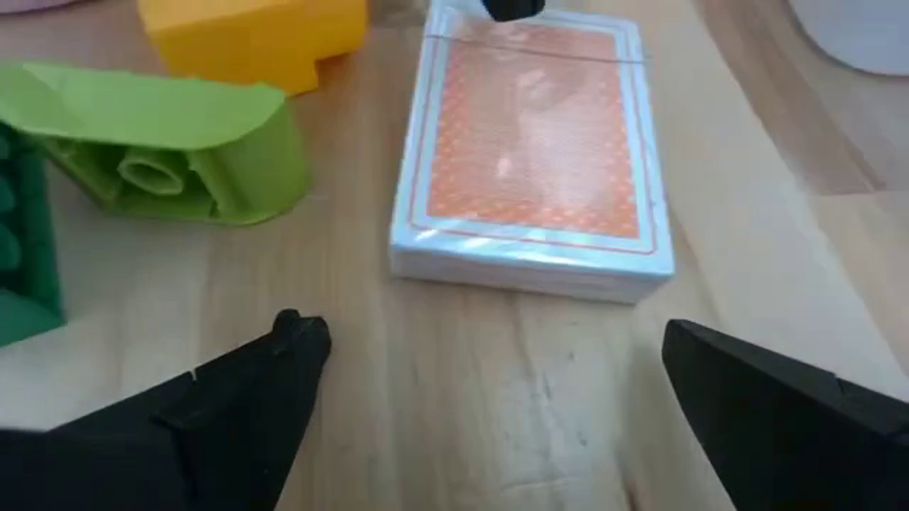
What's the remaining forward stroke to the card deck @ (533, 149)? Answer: Roughly 24 mm.
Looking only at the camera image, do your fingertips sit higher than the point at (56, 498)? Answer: Yes.
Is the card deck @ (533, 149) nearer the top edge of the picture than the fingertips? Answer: Yes.
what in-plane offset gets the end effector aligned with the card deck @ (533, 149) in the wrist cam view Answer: About 9 mm to the right and 40 mm up.
